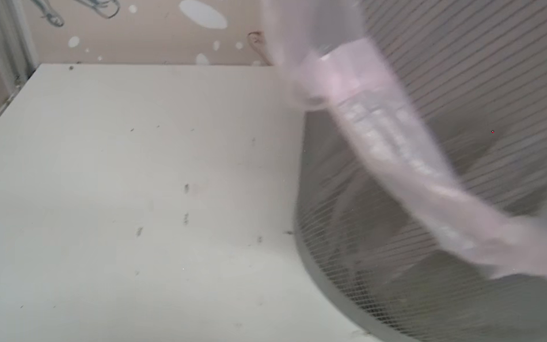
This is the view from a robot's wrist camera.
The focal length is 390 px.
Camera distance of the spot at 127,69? 19.4 in.
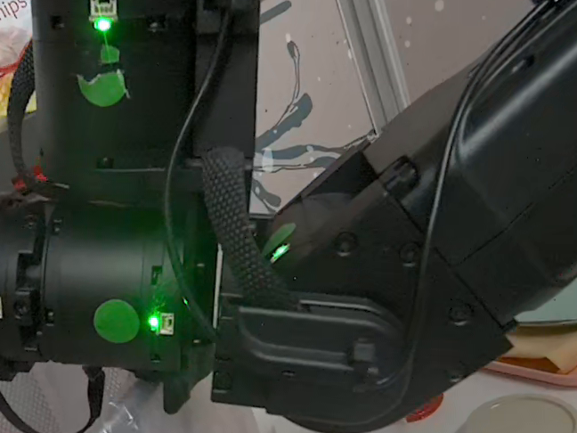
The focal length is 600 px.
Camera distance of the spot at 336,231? 7.3 in.
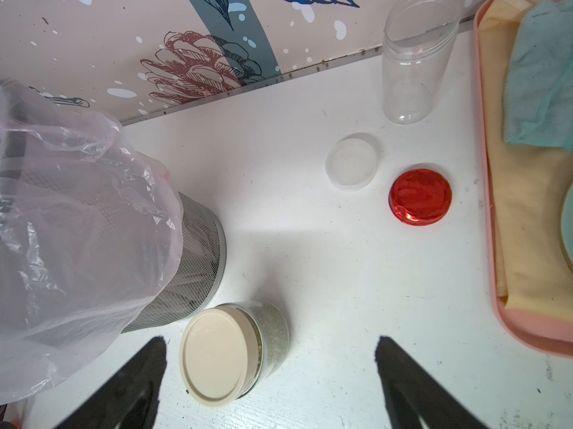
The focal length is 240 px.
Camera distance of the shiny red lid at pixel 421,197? 11.6 in.
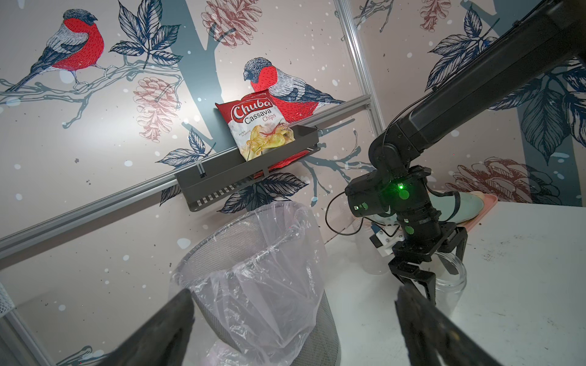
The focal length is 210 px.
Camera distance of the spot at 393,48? 29.4 in.
